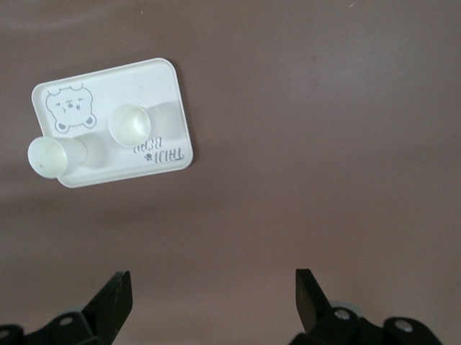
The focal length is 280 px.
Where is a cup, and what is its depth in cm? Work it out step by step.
Location: (53, 157)
Opposite edges: (56, 138), (56, 177)
Apparent size = 177 - 138 = 39 px
Actual size ≈ 7.3 cm
Distance from the camera = focal length * actual size / apparent size = 280 * 7.3 / 39 = 52.4 cm
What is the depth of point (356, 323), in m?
0.099
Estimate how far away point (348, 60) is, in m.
0.515
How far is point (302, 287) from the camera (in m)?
0.132
